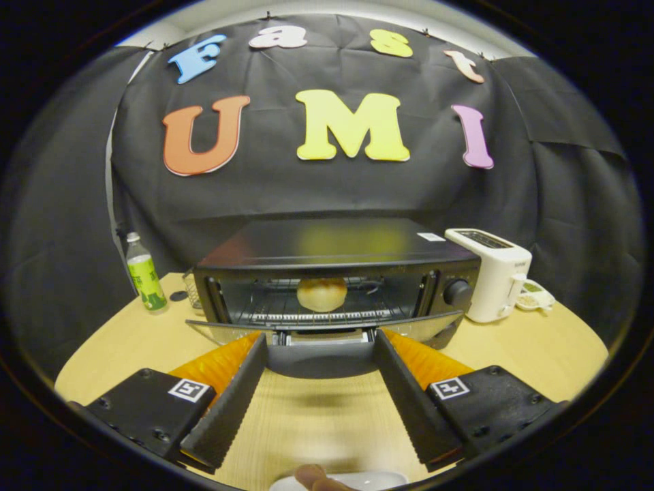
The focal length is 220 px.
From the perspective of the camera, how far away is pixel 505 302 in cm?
30.5

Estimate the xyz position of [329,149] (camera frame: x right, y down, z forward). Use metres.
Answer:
(0.009, -0.324, 0.599)

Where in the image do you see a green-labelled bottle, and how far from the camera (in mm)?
(146,274), 338 mm

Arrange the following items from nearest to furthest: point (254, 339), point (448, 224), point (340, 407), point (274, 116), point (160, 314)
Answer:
point (254, 339), point (340, 407), point (160, 314), point (274, 116), point (448, 224)

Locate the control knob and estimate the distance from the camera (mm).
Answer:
(457,292), 214 mm

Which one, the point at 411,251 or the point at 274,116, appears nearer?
the point at 411,251

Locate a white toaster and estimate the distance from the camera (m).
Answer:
[495,273], 0.296 m

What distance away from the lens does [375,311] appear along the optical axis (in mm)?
342

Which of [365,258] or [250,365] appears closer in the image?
[250,365]

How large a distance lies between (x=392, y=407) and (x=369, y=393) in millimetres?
40

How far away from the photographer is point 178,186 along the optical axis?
553 millimetres

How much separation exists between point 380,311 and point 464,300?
0.493 ft

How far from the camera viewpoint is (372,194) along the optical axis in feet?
2.04

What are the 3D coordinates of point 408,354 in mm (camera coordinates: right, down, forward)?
(46, 69, 105)

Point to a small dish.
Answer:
(535, 297)

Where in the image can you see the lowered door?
(323, 332)

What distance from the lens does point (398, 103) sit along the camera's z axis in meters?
0.59

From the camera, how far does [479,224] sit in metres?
0.68

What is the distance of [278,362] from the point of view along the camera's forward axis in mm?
133

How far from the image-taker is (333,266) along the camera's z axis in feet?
0.68

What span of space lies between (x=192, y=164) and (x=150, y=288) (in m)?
0.44

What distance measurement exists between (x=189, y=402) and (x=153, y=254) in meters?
0.76

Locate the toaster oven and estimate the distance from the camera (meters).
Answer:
[335,275], 0.208 meters
